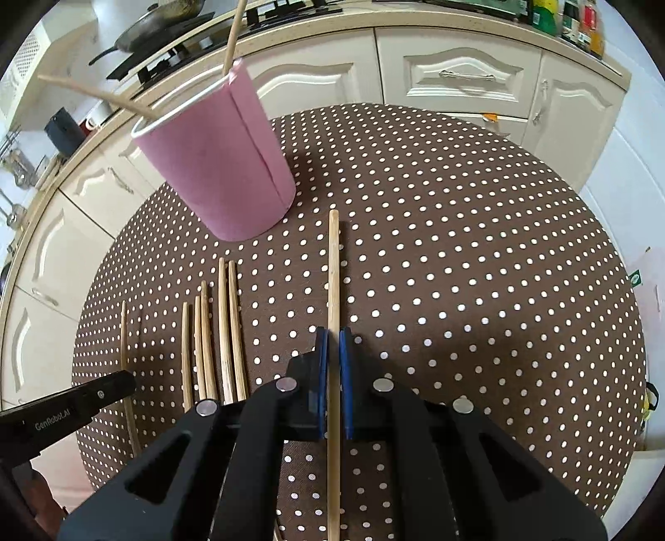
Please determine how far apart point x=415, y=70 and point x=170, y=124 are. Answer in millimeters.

514 mm

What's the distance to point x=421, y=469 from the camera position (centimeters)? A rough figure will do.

4 cm

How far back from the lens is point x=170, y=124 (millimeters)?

89 mm

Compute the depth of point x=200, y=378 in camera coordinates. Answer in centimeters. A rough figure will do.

13 cm

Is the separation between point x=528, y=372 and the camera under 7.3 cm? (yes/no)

no

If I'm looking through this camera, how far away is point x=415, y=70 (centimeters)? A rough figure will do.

38 cm

